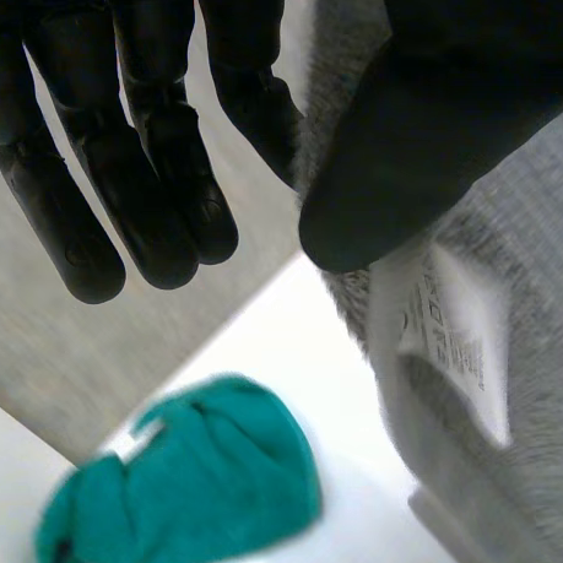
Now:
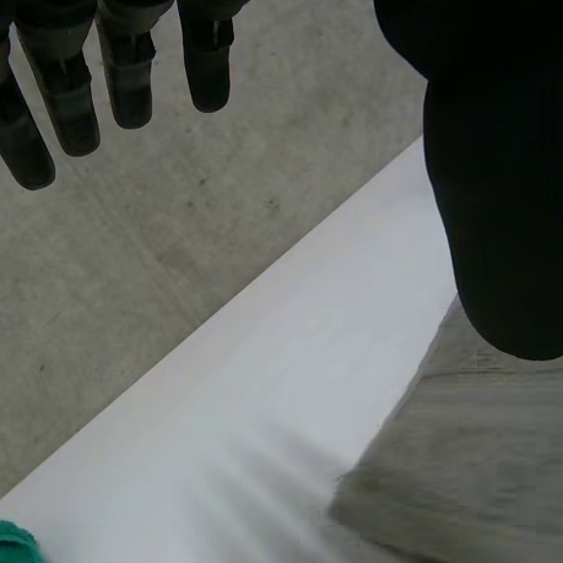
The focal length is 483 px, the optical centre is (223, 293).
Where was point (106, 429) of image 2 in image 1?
[268, 309]
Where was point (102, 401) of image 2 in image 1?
[253, 288]
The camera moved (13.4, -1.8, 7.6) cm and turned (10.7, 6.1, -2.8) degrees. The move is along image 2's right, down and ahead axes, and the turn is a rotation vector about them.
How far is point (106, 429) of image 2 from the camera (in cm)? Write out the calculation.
In image 1: (268, 309)
Lens distortion: small
Without the rotation = (268, 309) rotated by (-10.7, -6.1, 2.8) degrees = (214, 402)
Shift in x = 214 - 106 = 108 px
Pixels from centre = 214 - 223 = -9 px
Depth = (focal length * move right - pixels from centre * move ahead) / shift = (483 * 13.4 - (-9) * 7.6) / 108 = (6472.2 - (-68.4)) / 108 = 6540.6 / 108 = 60.6 cm
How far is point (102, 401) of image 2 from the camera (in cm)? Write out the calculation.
In image 1: (253, 288)
Lens distortion: small
Without the rotation = (253, 288) rotated by (-10.7, -6.1, 2.8) degrees = (199, 379)
Shift in x = 199 - 102 = 97 px
Pixels from centre = 199 - 223 = -24 px
Depth = (focal length * move right - pixels from centre * move ahead) / shift = (483 * 13.4 - (-24) * 7.6) / 97 = (6472.2 - (-182.4)) / 97 = 6654.6 / 97 = 68.6 cm
